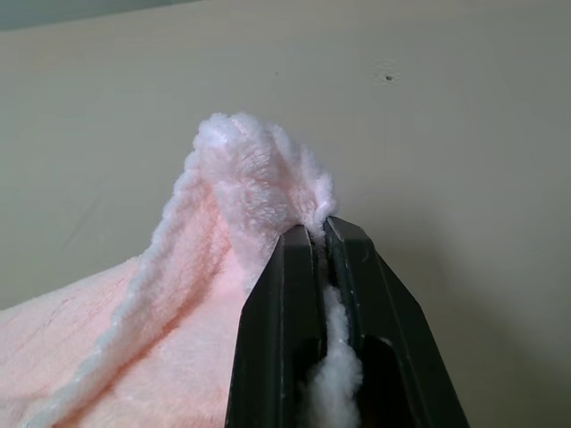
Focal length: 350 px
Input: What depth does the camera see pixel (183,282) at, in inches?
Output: About 4.1 inches
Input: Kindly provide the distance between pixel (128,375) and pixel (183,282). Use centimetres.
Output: About 2.9 centimetres
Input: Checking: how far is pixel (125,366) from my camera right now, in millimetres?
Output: About 98 millimetres
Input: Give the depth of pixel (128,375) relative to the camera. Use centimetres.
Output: About 9.5 centimetres
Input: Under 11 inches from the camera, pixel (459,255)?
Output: Yep
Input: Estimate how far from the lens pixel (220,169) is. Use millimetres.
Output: About 92 millimetres
